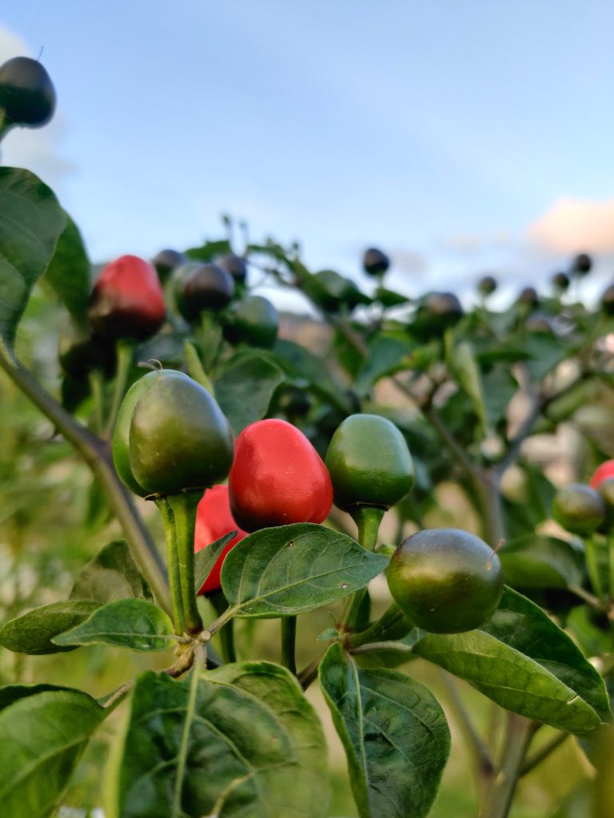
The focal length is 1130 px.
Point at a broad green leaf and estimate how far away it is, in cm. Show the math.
Location: (296, 570)
Edge pixels: (222, 580), (387, 557)
Size in pixels = √((387 − 222)² + (580 − 557)²) = 167 px
Real size ≈ 2.8 cm
Depth = focal length × real size / size in pixels = 1130 × 2.8 / 167 = 18.9 cm
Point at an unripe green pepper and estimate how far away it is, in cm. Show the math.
Location: (170, 437)
Edge pixels: (149, 373), (189, 487)
Size in pixels = √((189 − 149)² + (487 − 373)²) = 121 px
Real size ≈ 1.9 cm
Depth = focal length × real size / size in pixels = 1130 × 1.9 / 121 = 17.7 cm
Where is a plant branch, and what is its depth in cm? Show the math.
Location: (469, 731)
Edge pixels: (443, 671), (488, 778)
Size in pixels = √((488 − 443)² + (778 − 671)²) = 116 px
Real size ≈ 3.1 cm
Depth = focal length × real size / size in pixels = 1130 × 3.1 / 116 = 30.2 cm
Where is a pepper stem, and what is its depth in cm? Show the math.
Location: (186, 553)
Edge pixels: (183, 492), (192, 632)
Size in pixels = √((192 − 183)² + (632 − 492)²) = 140 px
Real size ≈ 2.3 cm
Depth = focal length × real size / size in pixels = 1130 × 2.3 / 140 = 18.6 cm
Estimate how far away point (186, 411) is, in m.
0.18
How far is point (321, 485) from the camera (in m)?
0.20
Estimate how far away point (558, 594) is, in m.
0.28
